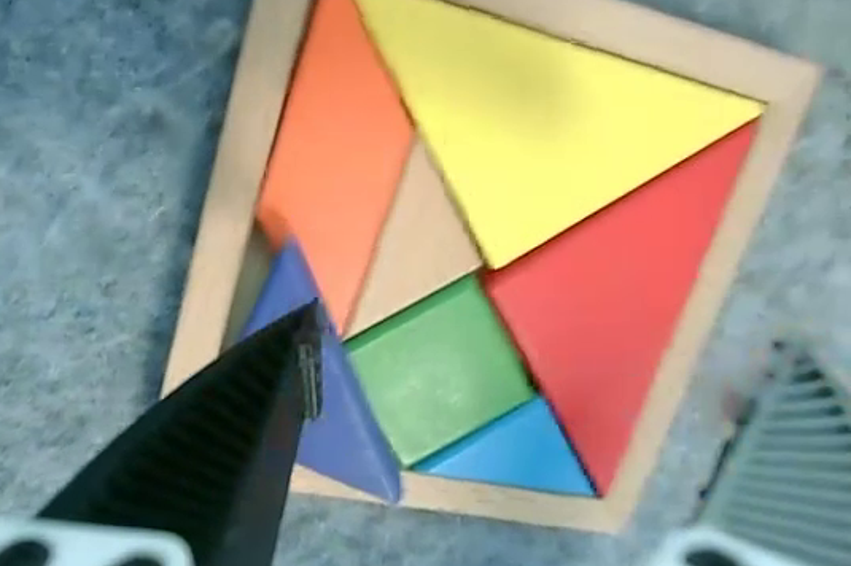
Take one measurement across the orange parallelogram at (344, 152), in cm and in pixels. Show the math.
Real size ≈ 2.7 cm
Edge pixels: (277, 133), (403, 169)
Size in pixels = √((403 − 277)² + (169 − 133)²) = 131 px
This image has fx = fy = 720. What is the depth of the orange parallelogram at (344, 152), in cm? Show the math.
Depth = focal length × real size / size in pixels = 720 × 2.7 / 131 = 14.8 cm
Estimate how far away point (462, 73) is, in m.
0.145
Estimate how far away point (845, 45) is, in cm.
16.7
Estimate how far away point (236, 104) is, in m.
0.140
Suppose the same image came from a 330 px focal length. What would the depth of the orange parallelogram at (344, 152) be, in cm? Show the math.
Depth = focal length × real size / size in pixels = 330 × 2.7 / 131 = 6.8 cm
